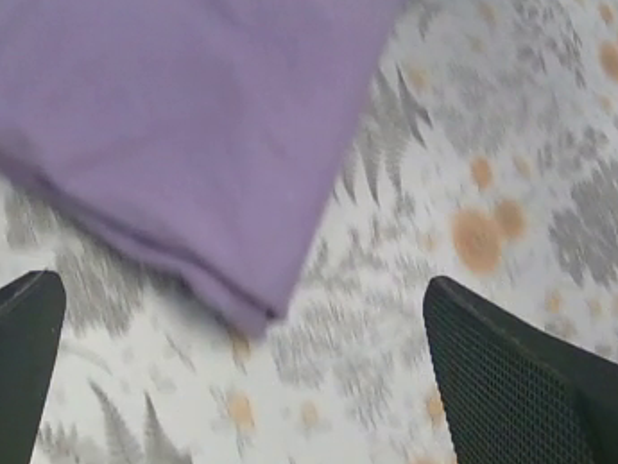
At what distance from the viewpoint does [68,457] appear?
0.30m

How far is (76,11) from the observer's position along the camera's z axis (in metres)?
0.36

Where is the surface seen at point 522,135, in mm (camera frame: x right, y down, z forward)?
(161, -74, 549)

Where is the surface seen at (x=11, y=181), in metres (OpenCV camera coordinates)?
(-0.142, -0.024, 0.323)

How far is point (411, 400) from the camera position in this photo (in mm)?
420

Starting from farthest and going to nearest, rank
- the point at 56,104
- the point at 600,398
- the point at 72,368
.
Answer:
the point at 56,104
the point at 72,368
the point at 600,398

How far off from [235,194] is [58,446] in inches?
6.03

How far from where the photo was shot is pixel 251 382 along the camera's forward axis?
365 mm

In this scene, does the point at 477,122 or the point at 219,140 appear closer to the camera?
the point at 219,140

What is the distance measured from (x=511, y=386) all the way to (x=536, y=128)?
0.49 metres

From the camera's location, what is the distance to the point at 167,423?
33.4 cm

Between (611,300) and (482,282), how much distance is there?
135mm

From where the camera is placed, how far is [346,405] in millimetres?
393

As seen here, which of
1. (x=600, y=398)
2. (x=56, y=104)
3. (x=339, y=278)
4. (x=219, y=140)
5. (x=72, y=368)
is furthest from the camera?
(x=339, y=278)

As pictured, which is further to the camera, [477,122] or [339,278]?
[477,122]

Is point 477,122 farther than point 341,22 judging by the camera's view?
Yes

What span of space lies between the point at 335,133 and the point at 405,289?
105 millimetres

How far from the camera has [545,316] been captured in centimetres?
50.5

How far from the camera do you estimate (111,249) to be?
1.121ft

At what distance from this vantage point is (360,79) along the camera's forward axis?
0.46 meters

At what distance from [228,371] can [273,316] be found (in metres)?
0.04

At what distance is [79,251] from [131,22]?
137 millimetres

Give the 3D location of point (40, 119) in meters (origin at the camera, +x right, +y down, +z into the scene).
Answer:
(-0.131, -0.055, 0.330)
